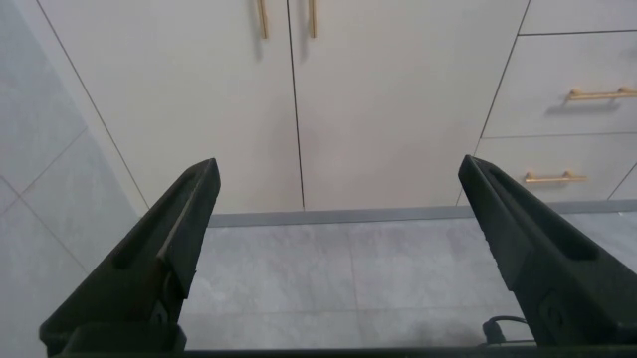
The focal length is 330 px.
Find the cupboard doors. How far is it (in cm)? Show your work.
Pixel: (399, 99)
Edge pixels: (298, 104), (490, 104)
Span in the image = 490 − 298 = 192 px
Actual span ≈ 39.1 cm
Distance from the camera = focal length × actual span / span in the image = 330 × 39.1 / 192 = 67.2 cm
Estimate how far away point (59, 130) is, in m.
0.576
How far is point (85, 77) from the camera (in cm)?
58.2
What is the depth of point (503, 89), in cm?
63.8
